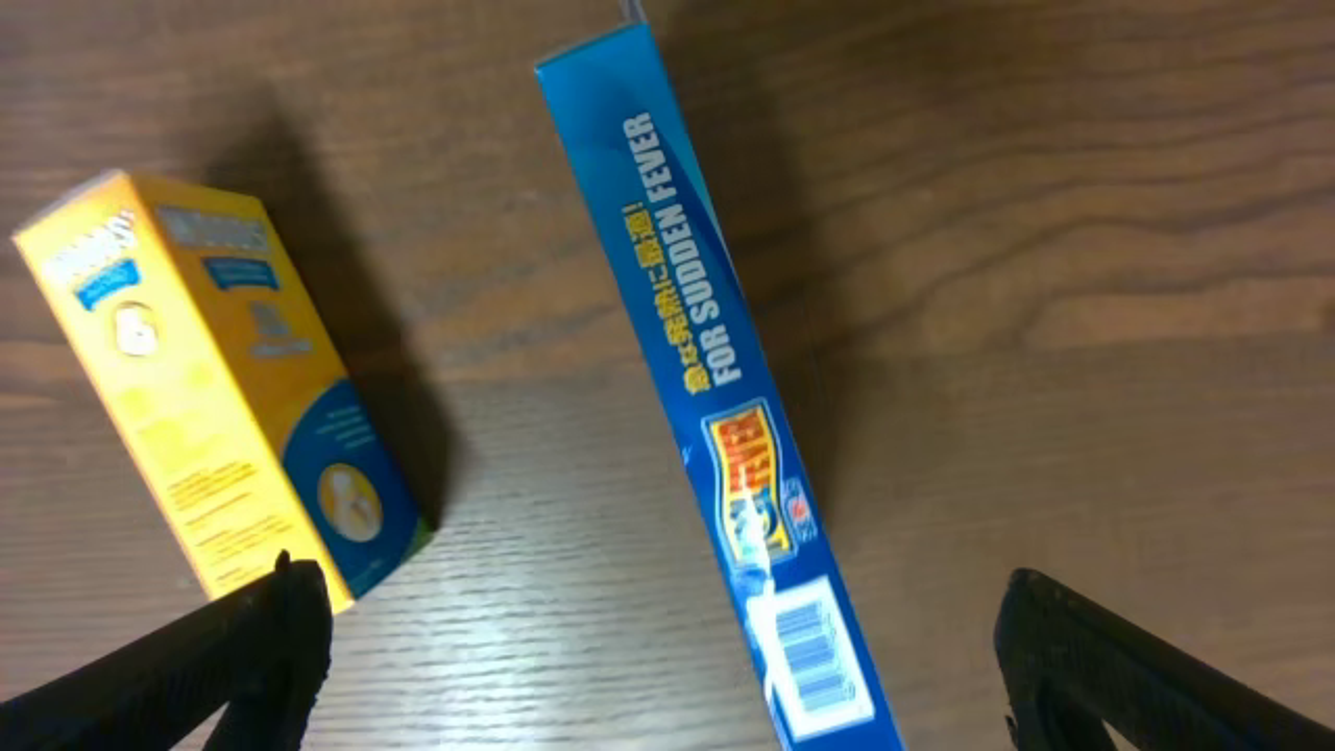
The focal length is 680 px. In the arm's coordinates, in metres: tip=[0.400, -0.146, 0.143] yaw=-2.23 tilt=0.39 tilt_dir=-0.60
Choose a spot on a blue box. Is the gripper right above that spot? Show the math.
Blue box: at (605, 80)
Where the gripper would land: (673, 451)
Error right in the picture ≈ -0.012 m
Error up in the picture ≈ 0.093 m
Picture right, in the arm's axes = (cos(yaw), sin(yaw)) = (cos(-2.23), sin(-2.23)) = (-0.612, -0.790)
Picture up, in the arm's axes = (-sin(yaw), cos(yaw)) = (0.790, -0.612)
Move = error right × picture right + error up × picture up = -0.012 × (-0.612, -0.790) + 0.093 × (0.790, -0.612) = (0.081, -0.047) m
Target = tip + move = (0.400, -0.146) + (0.081, -0.047) = (0.481, -0.193) m
Distance to move = √(0.081² + (-0.047)²) = 0.094 m
Lined up (within 0.02 m)? 0.094 ≥ 0.02, so no
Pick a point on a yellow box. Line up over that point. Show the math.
Yellow box: at (155, 257)
Where the gripper would land: (673, 451)
Error right in the picture ≈ -0.146 m
Error up in the picture ≈ 0.063 m
Picture right, in the arm's axes = (cos(yaw), sin(yaw)) = (cos(-2.23), sin(-2.23)) = (-0.612, -0.790)
Picture up, in the arm's axes = (-sin(yaw), cos(yaw)) = (0.790, -0.612)
Move = error right × picture right + error up × picture up = -0.146 × (-0.612, -0.790) + 0.063 × (0.790, -0.612) = (0.139, 0.077) m
Target = tip + move = (0.400, -0.146) + (0.139, 0.077) = (0.539, -0.069) m
Distance to move = √(0.139² + 0.077²) = 0.159 m
Lined up to begin with (within 0.02 m)? 0.159 ≥ 0.02, so no
